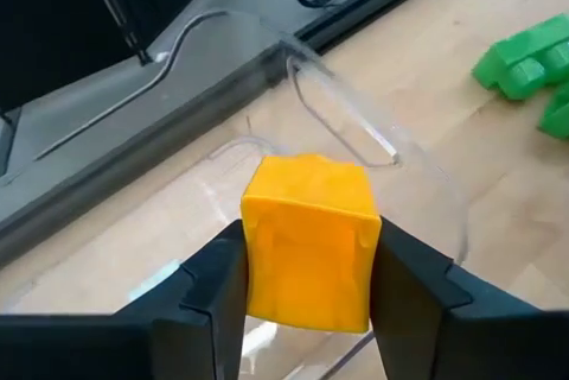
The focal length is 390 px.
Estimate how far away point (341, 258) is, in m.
0.087
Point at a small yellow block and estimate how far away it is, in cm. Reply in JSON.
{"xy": [311, 217], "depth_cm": 8.6}
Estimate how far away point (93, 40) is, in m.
1.312
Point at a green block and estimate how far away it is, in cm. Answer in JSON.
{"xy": [539, 48], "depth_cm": 26.5}
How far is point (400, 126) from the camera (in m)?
0.284
